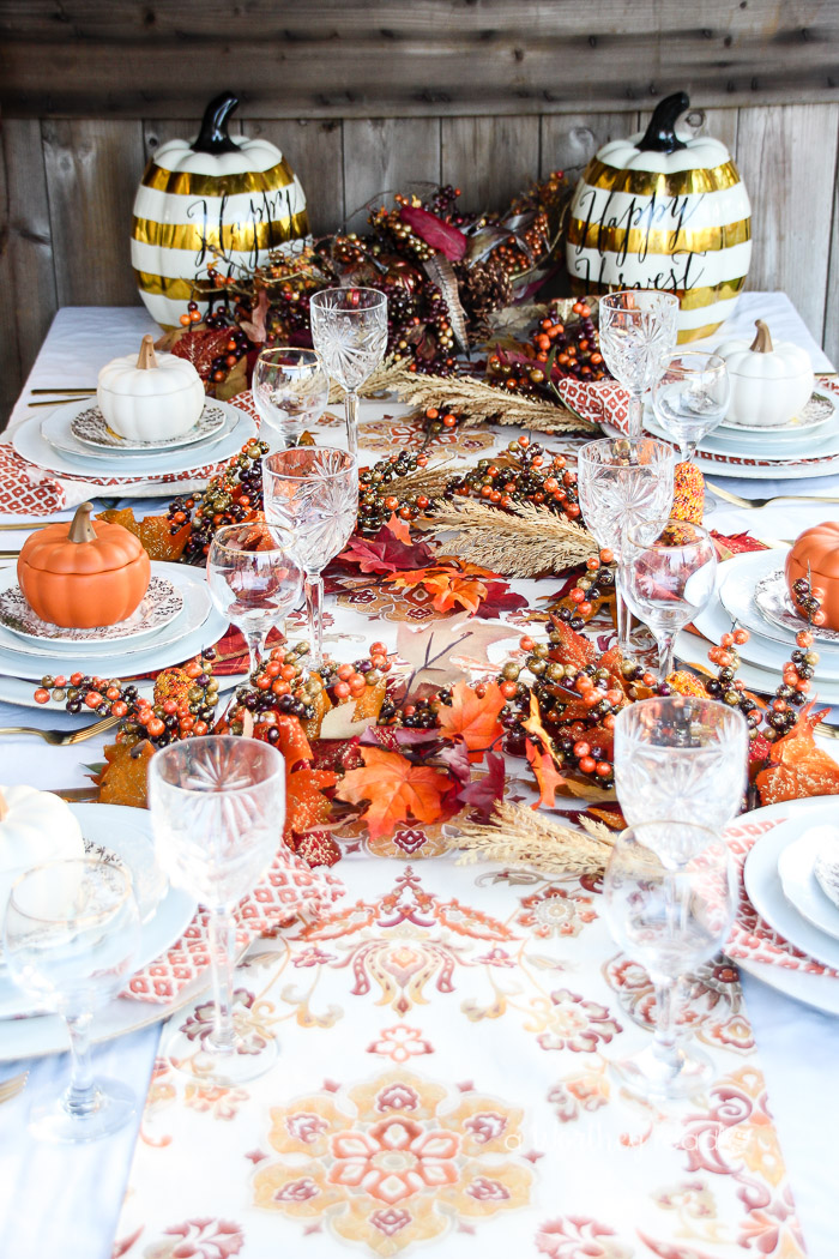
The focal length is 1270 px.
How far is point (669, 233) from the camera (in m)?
1.955
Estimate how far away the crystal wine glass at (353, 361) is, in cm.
145.2
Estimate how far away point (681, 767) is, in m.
0.735
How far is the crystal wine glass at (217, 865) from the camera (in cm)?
67.8
